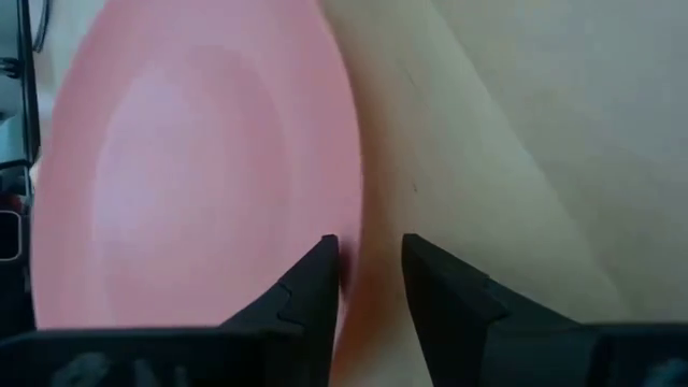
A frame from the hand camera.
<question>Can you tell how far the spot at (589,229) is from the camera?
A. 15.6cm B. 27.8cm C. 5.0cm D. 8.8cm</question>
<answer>D.</answer>
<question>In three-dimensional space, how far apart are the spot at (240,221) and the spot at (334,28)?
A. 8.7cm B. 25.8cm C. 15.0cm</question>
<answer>A.</answer>
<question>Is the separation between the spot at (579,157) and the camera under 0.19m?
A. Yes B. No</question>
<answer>A.</answer>
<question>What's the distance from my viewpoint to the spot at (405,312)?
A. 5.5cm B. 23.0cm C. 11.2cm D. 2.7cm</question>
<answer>C.</answer>
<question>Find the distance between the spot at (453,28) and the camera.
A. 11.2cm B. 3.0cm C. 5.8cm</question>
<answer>A.</answer>
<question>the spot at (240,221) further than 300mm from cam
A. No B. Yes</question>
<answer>A.</answer>
